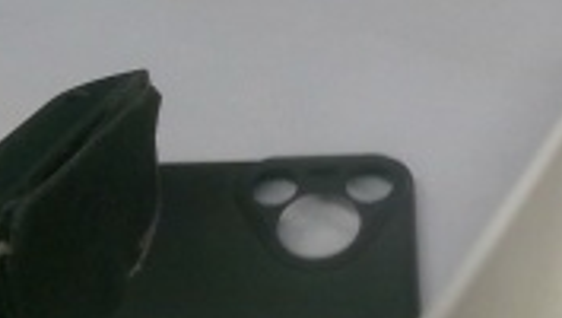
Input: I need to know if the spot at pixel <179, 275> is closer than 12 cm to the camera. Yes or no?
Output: No.
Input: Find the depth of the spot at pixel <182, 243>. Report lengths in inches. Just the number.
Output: 9.8
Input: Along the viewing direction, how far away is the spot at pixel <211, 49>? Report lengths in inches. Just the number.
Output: 13.9
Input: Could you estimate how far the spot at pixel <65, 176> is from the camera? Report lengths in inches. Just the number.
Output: 2.9
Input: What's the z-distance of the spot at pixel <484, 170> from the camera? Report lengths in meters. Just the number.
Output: 0.266
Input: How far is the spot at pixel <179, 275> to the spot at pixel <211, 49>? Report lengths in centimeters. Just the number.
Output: 14.5
